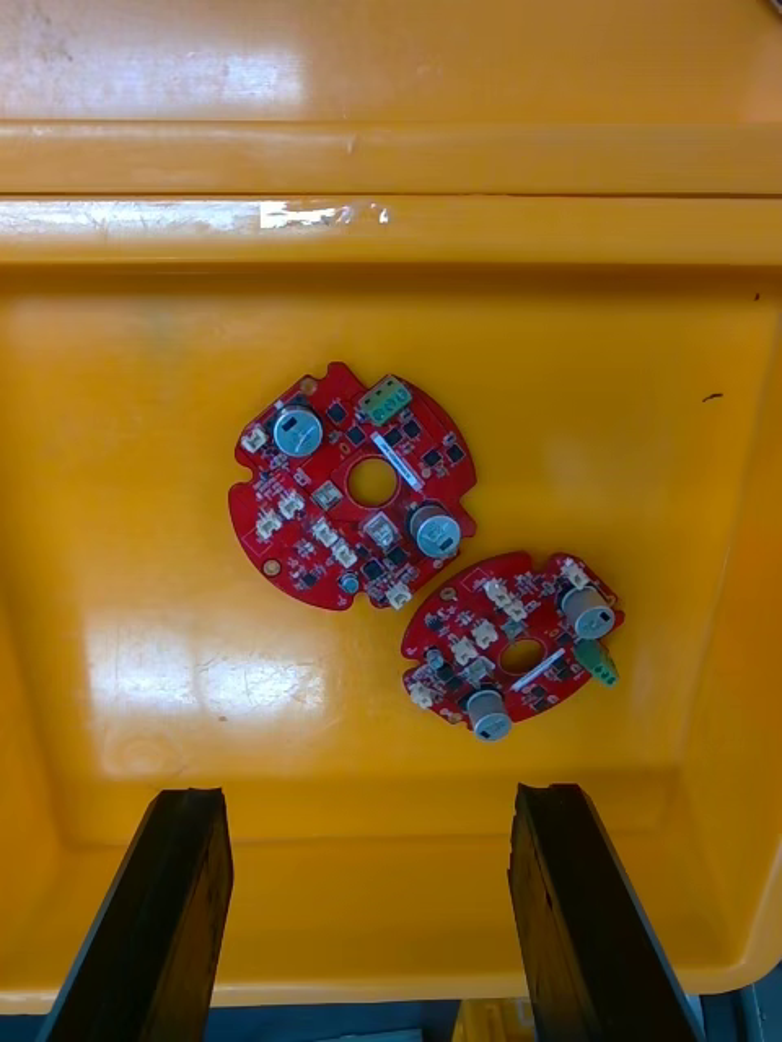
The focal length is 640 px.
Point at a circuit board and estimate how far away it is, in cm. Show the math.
Pixel: (297, 515)
Endpoints: (262, 573), (439, 407)
Size in pixels = sqrt((439 - 262)**2 + (573 - 407)**2) = 243 px
Physical size ~ 9.1 cm
Distance = focal length * physical size / size in pixels = 640 * 9.1 / 243 = 24.0 cm
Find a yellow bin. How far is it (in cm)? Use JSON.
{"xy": [593, 254], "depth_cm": 15.9}
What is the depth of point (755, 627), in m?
0.252
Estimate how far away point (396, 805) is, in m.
0.310
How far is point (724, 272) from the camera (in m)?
0.177
